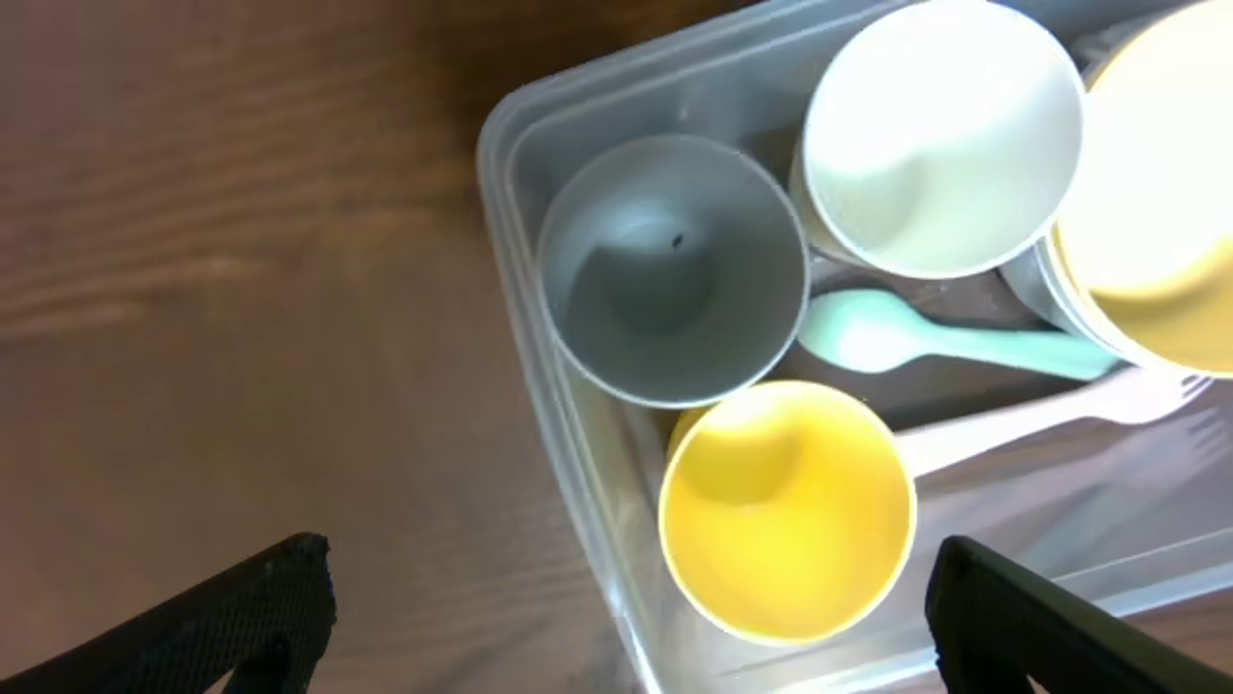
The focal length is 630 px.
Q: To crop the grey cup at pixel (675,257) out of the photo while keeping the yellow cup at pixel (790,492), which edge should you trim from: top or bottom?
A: top
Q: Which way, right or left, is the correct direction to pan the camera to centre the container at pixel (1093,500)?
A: right
